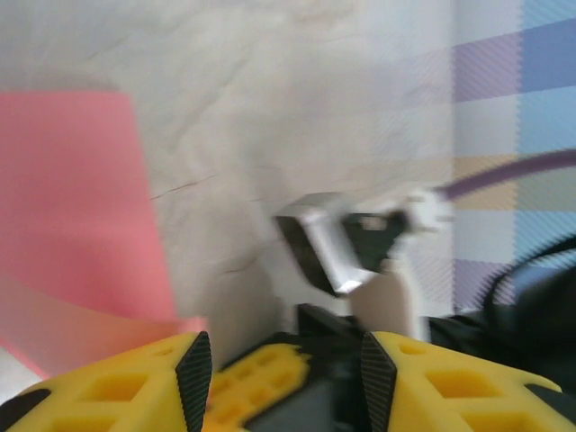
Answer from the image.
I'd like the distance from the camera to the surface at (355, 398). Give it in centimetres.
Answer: 14.0
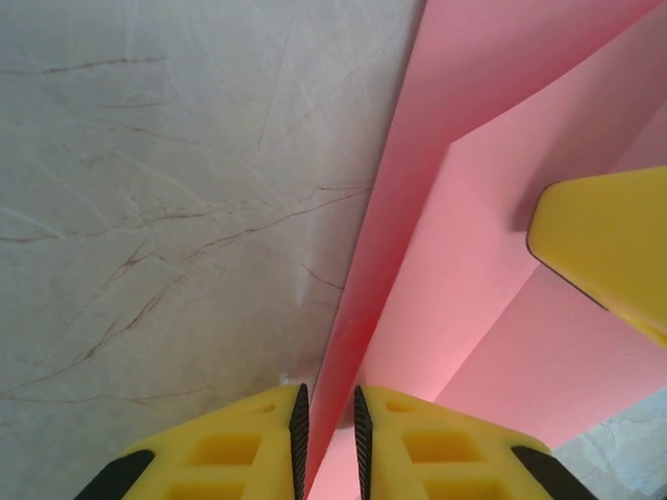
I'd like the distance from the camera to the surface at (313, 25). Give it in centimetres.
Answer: 7.6
